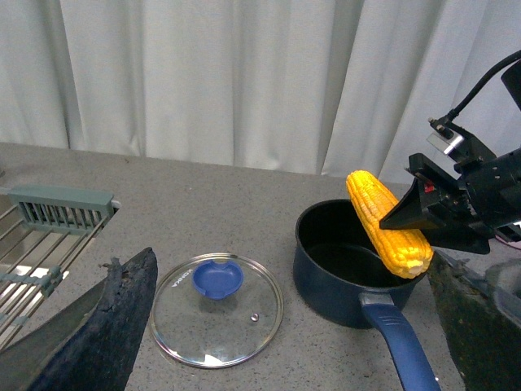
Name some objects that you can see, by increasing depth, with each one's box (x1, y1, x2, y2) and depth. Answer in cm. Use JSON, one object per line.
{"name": "glass pot lid", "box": [151, 253, 283, 368], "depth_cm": 41.2}
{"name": "dark blue saucepan", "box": [293, 200, 440, 391], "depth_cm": 47.5}
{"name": "dish rack", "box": [0, 185, 117, 350], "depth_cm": 62.4}

